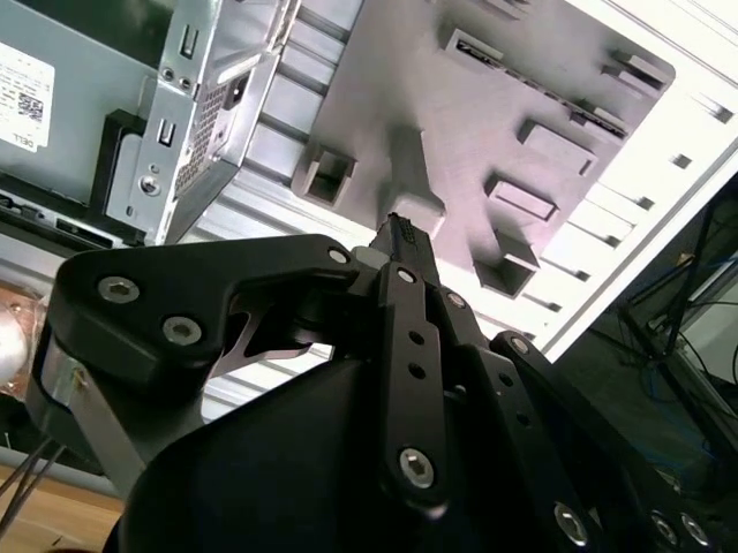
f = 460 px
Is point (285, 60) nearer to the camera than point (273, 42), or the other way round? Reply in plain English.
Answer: I'd say point (273, 42).
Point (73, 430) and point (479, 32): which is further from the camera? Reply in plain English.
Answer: Point (479, 32) sits farther back.
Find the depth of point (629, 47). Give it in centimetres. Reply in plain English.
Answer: Somewhere near 30.6 centimetres.
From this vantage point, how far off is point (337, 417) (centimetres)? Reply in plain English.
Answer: 7.6 centimetres or so.
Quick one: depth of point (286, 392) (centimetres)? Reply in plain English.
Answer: 7.6 centimetres, roughly.
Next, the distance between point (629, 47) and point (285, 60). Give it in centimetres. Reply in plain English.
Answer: That's roughly 23.8 centimetres.
